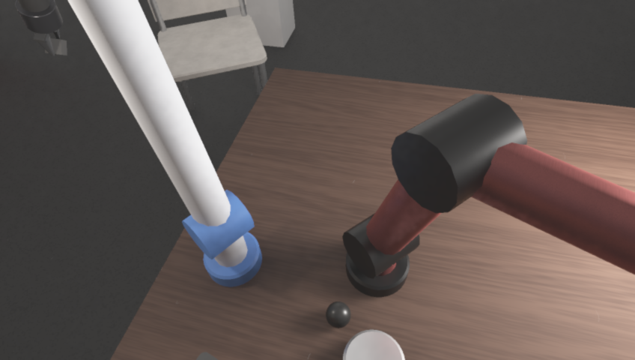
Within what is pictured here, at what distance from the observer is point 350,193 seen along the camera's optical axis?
75.2cm

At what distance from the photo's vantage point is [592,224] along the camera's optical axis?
11.66 inches

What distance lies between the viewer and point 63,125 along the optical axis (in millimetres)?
2073

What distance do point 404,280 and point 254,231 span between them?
11.09 inches

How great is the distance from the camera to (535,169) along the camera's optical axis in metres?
0.305

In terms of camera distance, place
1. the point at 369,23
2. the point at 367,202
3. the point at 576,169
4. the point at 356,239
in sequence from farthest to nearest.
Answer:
the point at 369,23 → the point at 367,202 → the point at 356,239 → the point at 576,169

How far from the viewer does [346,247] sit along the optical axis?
1.931ft

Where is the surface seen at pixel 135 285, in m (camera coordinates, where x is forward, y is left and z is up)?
(1.444, 0.689, -0.399)

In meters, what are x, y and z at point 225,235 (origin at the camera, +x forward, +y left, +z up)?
(0.544, 0.131, -0.079)

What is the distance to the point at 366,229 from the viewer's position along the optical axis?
1.783 ft

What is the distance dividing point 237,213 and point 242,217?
11 millimetres

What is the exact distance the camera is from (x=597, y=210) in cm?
29.4

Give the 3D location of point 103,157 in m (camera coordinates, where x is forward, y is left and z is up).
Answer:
(1.901, 1.068, 0.114)

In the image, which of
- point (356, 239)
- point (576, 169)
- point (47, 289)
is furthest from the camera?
point (47, 289)

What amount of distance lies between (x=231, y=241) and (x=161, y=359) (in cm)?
20.5

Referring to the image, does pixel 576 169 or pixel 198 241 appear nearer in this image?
pixel 576 169

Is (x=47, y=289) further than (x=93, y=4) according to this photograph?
Yes

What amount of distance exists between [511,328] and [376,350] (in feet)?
0.705

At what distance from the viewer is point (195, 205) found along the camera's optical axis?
50.4 centimetres

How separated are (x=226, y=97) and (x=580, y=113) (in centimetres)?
174.6

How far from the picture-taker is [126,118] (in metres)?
2.090

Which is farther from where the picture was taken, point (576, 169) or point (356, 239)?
point (356, 239)

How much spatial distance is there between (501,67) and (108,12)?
233.3 centimetres
